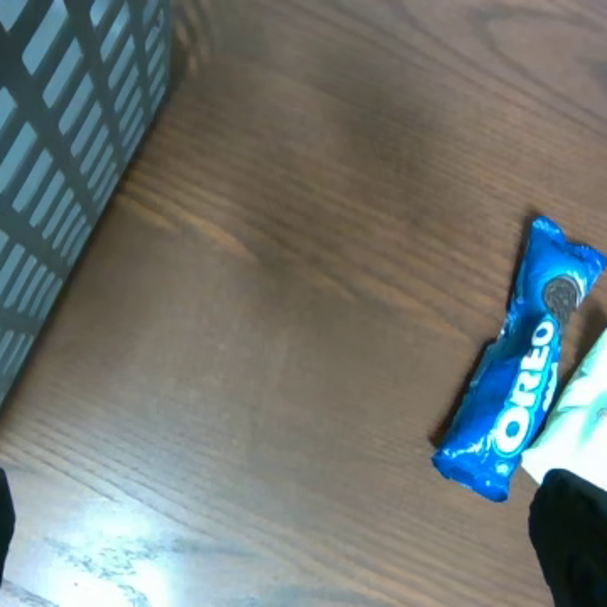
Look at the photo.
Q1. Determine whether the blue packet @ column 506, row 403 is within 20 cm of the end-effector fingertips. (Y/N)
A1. N

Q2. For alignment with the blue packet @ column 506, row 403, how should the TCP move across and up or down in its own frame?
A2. right: 14.9 cm, down: 13.4 cm

